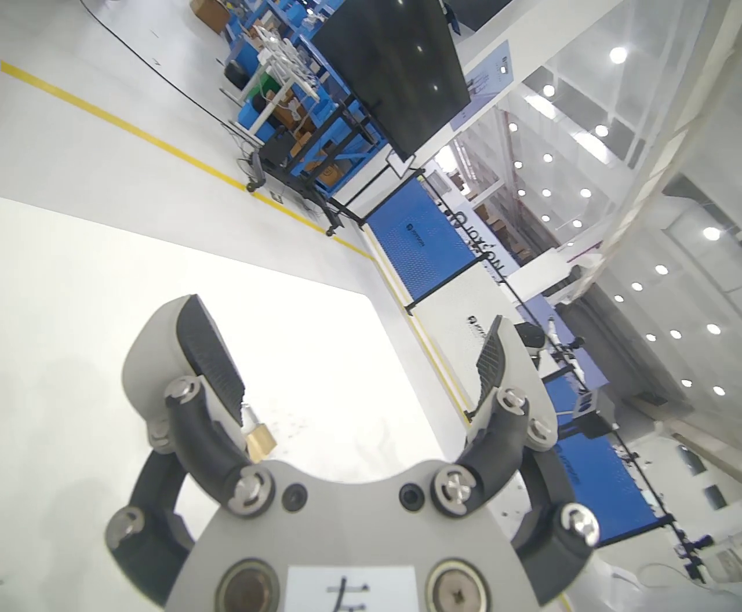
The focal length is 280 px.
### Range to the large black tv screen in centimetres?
165

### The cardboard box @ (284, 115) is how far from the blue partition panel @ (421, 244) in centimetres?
211

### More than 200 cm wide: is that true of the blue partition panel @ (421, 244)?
no

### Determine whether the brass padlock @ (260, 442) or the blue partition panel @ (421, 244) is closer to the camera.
brass padlock

